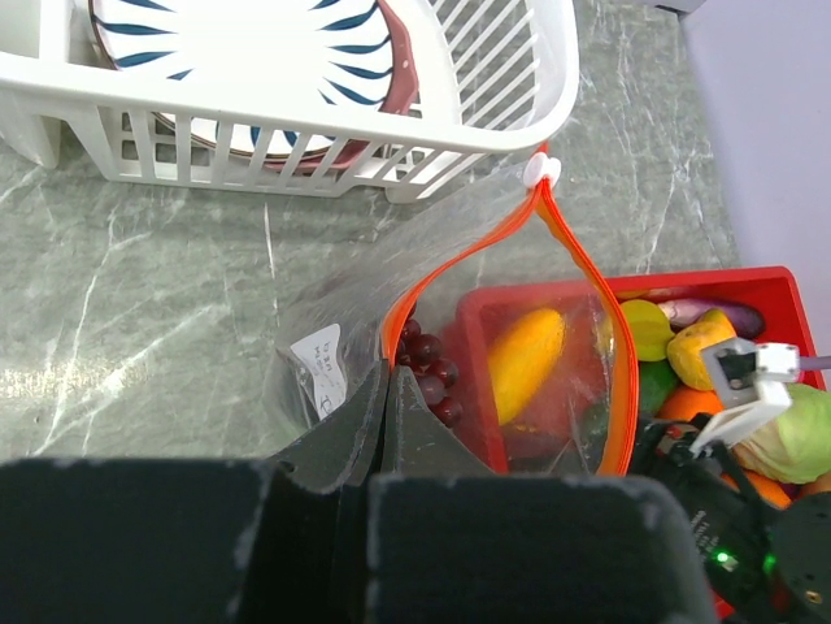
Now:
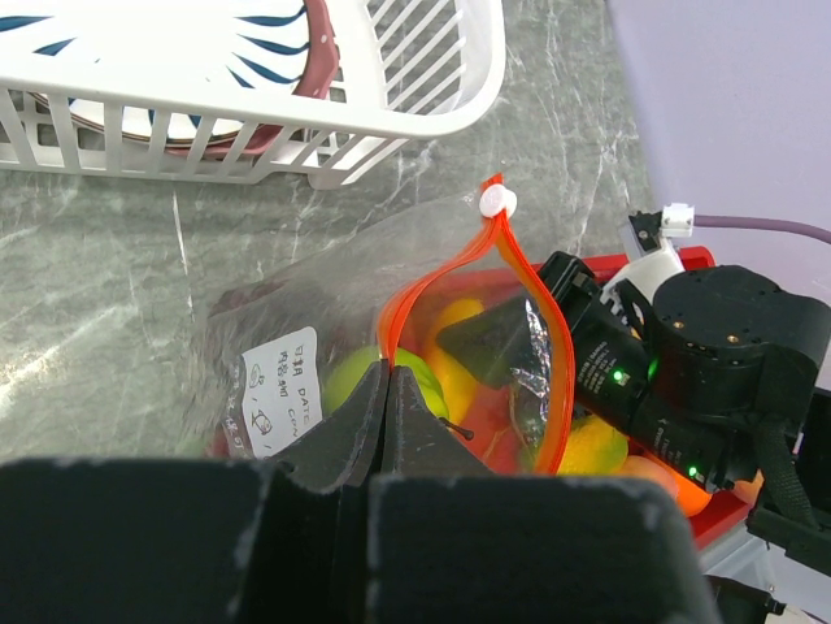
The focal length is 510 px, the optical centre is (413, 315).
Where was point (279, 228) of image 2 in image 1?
[357, 238]
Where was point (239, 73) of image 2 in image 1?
[329, 96]
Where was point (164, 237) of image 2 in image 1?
[255, 244]
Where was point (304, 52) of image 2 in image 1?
[388, 76]
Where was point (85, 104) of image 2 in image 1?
[201, 123]
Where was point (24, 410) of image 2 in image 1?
[132, 393]
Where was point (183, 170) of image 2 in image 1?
[276, 183]
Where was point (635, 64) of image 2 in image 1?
[711, 83]
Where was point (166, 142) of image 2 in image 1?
[266, 157]
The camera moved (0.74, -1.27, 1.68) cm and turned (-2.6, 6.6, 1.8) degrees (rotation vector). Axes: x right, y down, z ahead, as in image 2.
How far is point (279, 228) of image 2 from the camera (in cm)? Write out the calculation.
In image 1: (357, 238)
Lens distortion: small
Corrected for the turn = (357, 238) rotated by (2.6, -6.6, -1.8) degrees = (293, 215)
Shift in x = 293 - 279 = 14 px
Pixels from centre = 293 - 413 = -120 px
Depth = (focal length · move right - pixels from centre · move ahead) / shift = (510 · 0.74 - (-120) · 1.68) / 14 = (377.4 - (-201.6)) / 14 = 579 / 14 = 41.4 cm
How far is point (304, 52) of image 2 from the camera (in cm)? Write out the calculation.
In image 1: (388, 76)
Lens distortion: small
Corrected for the turn = (388, 76) rotated by (2.6, -6.6, -1.8) degrees = (319, 46)
Shift in x = 319 - 304 = 15 px
Pixels from centre = 319 - 413 = -94 px
Depth = (focal length · move right - pixels from centre · move ahead) / shift = (510 · 0.74 - (-94) · 1.68) / 15 = (377.4 - (-157.92)) / 15 = 535.32 / 15 = 35.7 cm
